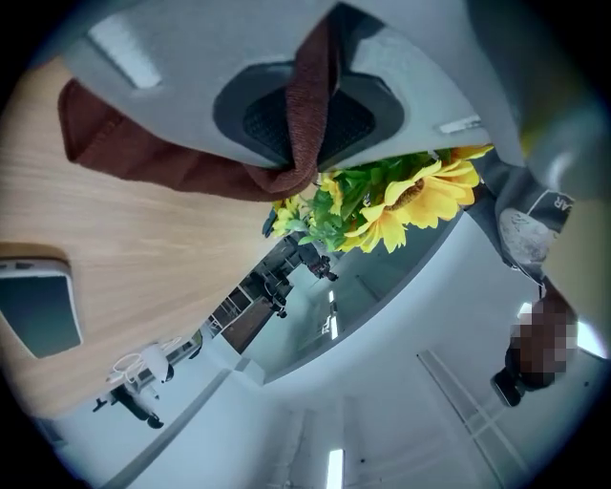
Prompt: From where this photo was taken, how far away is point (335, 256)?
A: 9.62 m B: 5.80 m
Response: B

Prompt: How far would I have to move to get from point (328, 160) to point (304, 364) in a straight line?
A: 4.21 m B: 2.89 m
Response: B

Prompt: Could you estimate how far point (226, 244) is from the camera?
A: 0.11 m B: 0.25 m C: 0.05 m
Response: B

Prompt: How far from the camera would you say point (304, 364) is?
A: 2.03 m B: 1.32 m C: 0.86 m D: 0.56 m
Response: A

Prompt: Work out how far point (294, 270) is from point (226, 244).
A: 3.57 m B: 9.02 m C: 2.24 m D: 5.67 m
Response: D

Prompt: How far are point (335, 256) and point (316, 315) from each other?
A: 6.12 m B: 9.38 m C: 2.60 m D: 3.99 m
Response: C

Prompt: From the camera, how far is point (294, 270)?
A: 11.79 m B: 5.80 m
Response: B

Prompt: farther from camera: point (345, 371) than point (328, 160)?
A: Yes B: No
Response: A

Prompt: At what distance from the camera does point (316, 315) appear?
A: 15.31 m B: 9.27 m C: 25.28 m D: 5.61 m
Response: D

